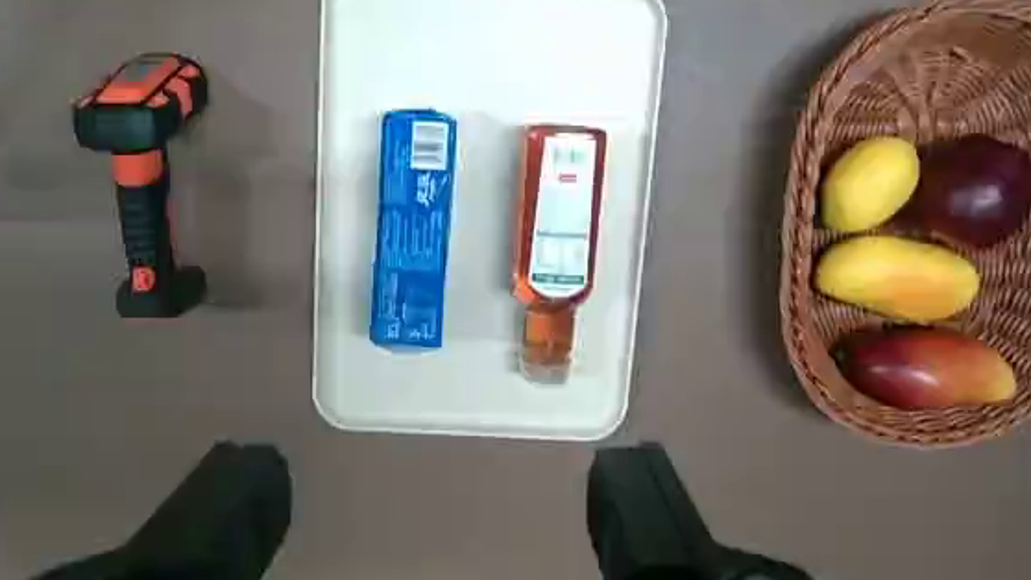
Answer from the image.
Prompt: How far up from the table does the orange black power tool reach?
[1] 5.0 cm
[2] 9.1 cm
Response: 2

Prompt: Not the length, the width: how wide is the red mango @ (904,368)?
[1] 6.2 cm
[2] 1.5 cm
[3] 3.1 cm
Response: 1

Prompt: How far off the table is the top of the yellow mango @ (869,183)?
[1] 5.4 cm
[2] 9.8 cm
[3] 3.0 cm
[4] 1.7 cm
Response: 1

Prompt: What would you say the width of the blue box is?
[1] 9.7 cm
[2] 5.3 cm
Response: 2

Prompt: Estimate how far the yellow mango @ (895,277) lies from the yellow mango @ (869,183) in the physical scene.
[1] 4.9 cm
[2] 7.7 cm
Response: 2

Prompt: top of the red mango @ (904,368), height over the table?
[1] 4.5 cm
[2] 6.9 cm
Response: 2

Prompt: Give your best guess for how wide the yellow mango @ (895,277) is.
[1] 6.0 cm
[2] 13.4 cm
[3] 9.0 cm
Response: 1

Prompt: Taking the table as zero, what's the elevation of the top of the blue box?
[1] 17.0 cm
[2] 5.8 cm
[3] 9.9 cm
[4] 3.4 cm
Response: 2

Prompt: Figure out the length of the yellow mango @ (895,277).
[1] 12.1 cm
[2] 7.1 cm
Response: 1

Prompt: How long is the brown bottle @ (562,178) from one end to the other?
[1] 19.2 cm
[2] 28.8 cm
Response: 1

